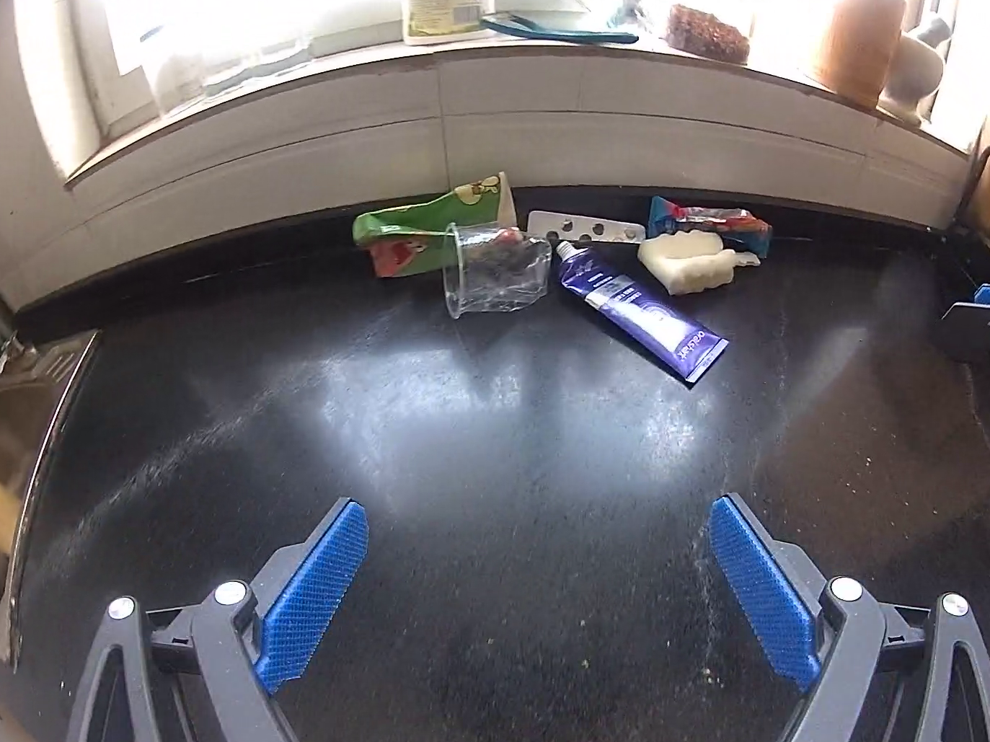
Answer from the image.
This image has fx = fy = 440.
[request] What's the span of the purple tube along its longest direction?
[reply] about 14.3 centimeters
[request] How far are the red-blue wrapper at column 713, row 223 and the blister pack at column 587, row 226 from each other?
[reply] about 11.5 centimeters
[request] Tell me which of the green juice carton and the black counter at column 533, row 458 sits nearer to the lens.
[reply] the black counter
